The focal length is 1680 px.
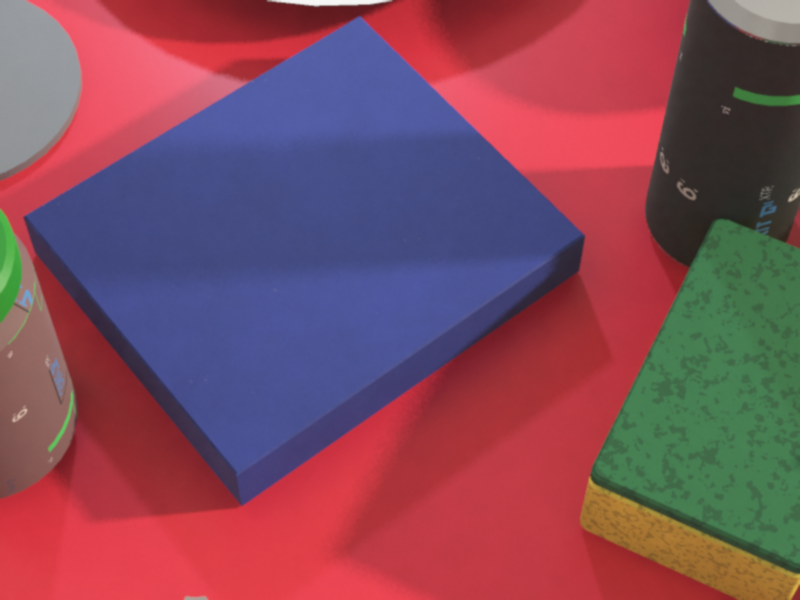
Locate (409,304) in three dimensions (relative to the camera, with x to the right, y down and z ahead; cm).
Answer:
(0.3, 0.2, 56.8)

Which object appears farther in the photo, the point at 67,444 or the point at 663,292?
the point at 663,292

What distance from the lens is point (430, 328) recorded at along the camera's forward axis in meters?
0.563

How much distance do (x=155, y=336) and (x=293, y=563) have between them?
0.291 feet

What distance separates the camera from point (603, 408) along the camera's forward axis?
575 millimetres

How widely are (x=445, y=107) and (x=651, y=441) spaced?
15.8 centimetres

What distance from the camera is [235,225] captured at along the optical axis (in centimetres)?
58.5

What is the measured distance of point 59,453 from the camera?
55.4cm

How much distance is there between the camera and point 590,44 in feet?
2.167

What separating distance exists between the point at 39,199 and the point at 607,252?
20.9cm

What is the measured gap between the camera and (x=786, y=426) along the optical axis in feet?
1.724

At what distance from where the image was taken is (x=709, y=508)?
0.511 metres

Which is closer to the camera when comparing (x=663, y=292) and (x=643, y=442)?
(x=643, y=442)

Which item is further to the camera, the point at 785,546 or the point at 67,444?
the point at 67,444

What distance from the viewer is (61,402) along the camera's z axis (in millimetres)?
542

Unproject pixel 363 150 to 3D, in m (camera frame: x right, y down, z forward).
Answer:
(-0.013, -0.054, 0.602)

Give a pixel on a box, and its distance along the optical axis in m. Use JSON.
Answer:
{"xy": [303, 253], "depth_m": 0.579}

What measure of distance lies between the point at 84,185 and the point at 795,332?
0.250 meters
